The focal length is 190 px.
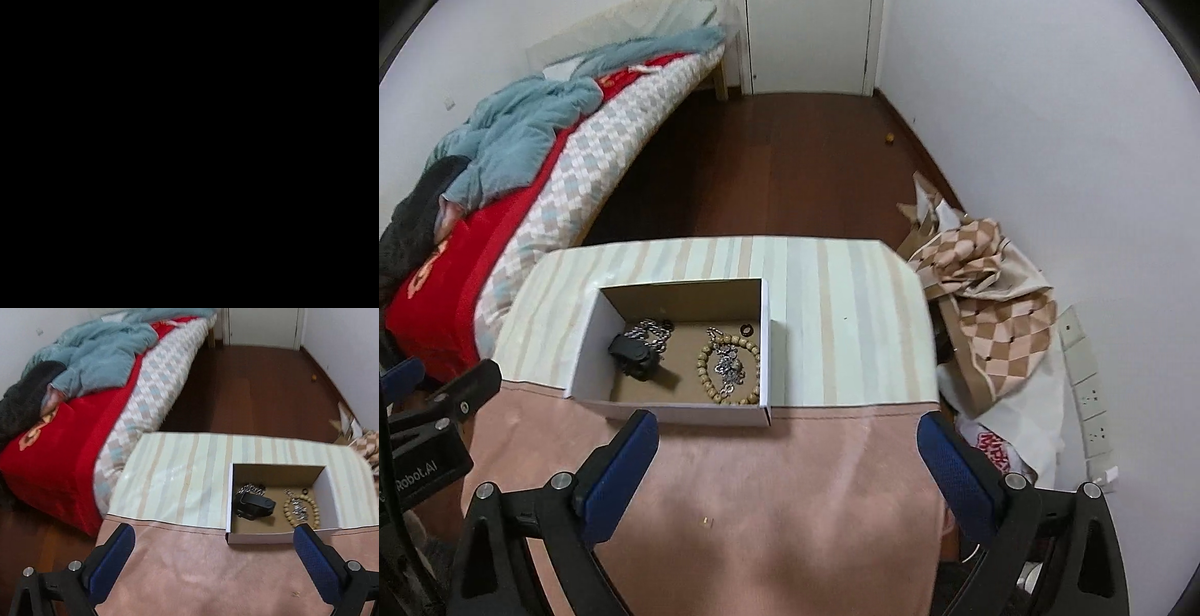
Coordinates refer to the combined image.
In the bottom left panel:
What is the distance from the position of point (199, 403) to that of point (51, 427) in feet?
3.128

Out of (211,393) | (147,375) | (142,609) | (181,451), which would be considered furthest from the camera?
(211,393)

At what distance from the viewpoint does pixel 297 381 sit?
4.370 feet

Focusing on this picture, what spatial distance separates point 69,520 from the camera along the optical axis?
529mm

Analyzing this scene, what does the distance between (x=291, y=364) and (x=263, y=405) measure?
2.819 ft

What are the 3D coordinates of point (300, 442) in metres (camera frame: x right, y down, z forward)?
(0.261, -0.049, 0.400)

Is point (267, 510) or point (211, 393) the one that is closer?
point (267, 510)

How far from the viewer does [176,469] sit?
40.5 cm

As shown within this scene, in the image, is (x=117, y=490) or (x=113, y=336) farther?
(x=113, y=336)

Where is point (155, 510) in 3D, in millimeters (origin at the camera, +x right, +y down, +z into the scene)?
(-67, 92, 356)

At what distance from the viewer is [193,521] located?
1.089ft

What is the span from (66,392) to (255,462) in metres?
0.711

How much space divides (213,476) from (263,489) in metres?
0.102

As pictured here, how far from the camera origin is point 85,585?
0.198 feet

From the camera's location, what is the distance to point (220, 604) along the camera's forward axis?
9.37 inches

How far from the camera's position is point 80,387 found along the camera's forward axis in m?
0.609

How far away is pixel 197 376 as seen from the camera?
150.2cm

